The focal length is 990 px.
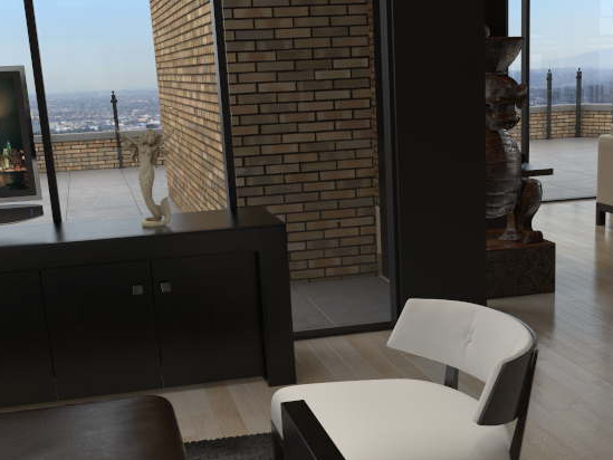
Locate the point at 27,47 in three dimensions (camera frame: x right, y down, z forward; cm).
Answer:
(-129, -83, 480)

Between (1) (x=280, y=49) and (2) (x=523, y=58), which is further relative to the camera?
(2) (x=523, y=58)

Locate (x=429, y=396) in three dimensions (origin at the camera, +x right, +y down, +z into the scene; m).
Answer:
(0.36, 0.49, 2.86)

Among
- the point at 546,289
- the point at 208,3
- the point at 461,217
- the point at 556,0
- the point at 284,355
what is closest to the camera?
the point at 284,355

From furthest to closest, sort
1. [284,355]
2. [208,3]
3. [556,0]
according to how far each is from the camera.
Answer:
[556,0] > [208,3] > [284,355]

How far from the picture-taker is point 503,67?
5.96 m

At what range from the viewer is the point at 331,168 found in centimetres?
519

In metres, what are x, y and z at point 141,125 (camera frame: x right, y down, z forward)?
(-0.80, -0.50, 4.95)

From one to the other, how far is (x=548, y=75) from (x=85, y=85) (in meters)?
5.87

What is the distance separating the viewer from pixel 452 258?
17.4 ft

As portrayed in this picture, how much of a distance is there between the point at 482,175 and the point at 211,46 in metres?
1.54

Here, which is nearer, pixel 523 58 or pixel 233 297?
pixel 233 297

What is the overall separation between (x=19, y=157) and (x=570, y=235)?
487 cm

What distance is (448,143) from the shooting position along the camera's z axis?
520 centimetres

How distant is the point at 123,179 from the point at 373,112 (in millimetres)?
1313

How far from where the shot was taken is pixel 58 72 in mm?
4841

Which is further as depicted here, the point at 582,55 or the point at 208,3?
the point at 582,55

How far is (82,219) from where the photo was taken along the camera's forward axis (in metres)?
4.95

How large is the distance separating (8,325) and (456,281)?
234 cm

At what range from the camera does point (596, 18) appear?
964cm

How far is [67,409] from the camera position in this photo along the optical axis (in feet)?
9.35

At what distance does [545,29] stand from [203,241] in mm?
6208

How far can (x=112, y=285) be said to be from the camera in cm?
433
